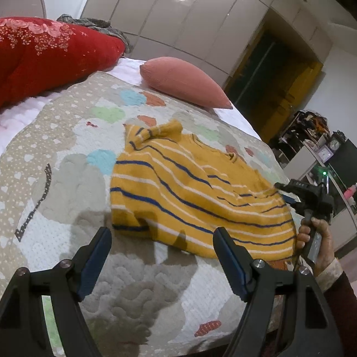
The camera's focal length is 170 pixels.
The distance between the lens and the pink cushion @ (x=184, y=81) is 0.590 m.
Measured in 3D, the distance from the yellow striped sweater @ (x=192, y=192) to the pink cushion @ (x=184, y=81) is 0.535 m.
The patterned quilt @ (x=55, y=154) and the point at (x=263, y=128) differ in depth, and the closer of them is the patterned quilt @ (x=55, y=154).
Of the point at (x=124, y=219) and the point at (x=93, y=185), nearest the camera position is the point at (x=124, y=219).
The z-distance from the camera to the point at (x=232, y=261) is 0.081 m.
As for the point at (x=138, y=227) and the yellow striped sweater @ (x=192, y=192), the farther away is the yellow striped sweater @ (x=192, y=192).
